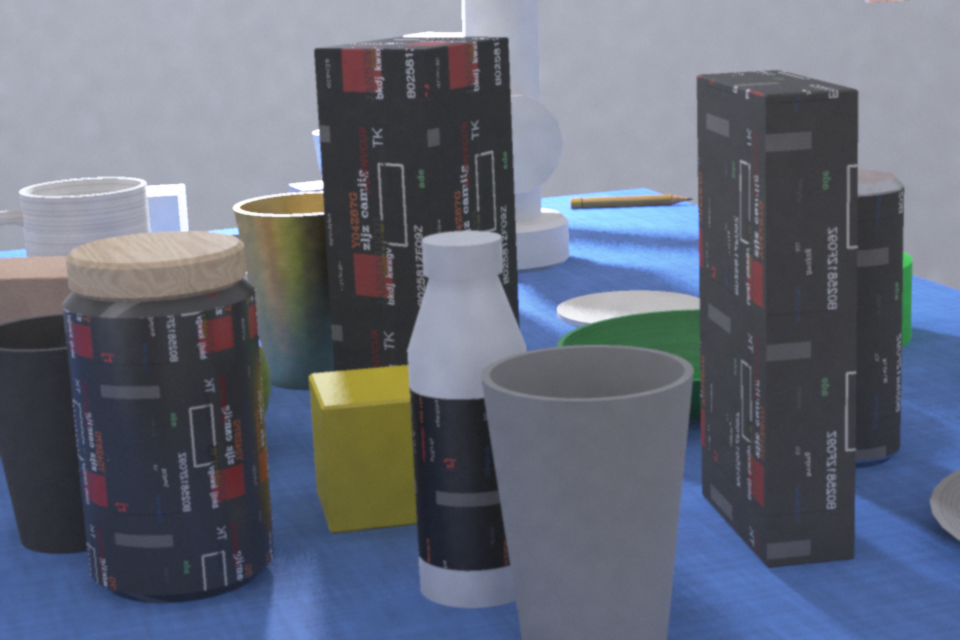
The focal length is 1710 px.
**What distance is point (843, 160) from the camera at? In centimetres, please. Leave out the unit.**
65

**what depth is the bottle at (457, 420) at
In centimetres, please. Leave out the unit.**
64

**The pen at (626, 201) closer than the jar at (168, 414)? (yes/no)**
no

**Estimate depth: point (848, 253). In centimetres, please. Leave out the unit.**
66

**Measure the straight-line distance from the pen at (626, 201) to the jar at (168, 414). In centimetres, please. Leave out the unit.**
91

